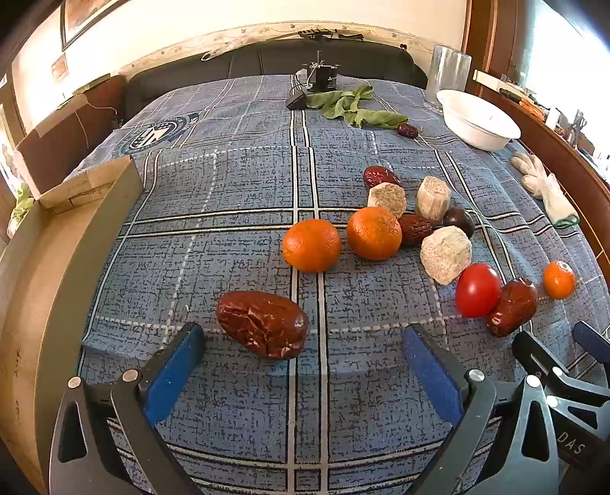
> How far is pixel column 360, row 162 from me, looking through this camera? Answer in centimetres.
19 centimetres
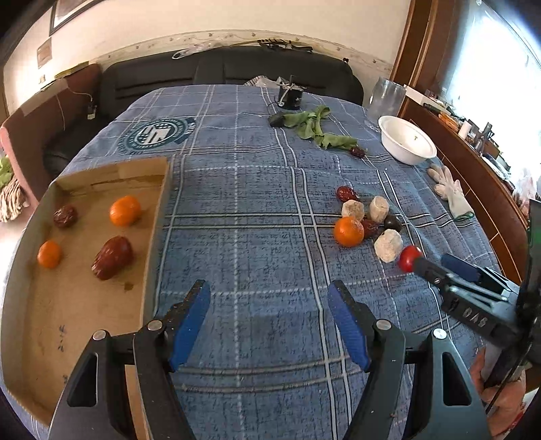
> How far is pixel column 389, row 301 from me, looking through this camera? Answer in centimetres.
18 centimetres
